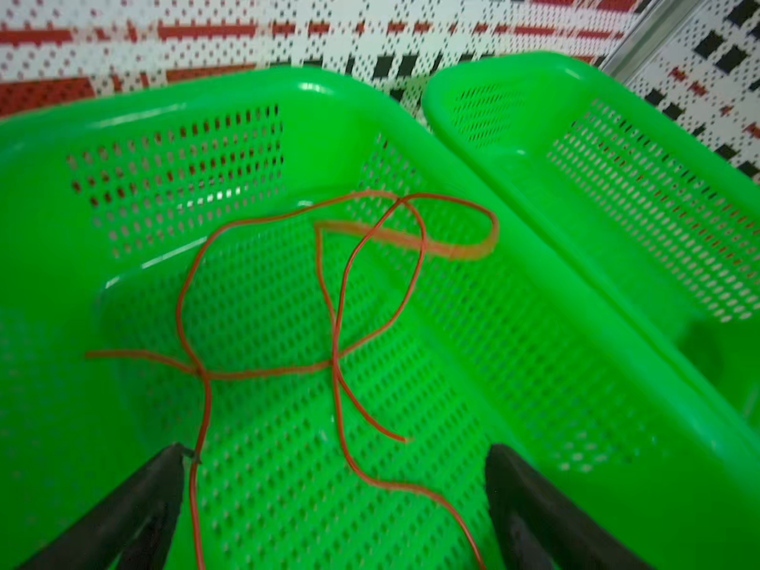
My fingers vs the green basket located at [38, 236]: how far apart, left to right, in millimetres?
left: 151 millimeters
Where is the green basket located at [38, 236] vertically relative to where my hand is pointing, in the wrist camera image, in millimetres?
up: 33 millimeters
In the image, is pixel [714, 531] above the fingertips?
no
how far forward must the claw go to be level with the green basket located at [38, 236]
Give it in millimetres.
98 millimeters
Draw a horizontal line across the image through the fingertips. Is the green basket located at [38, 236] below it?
no
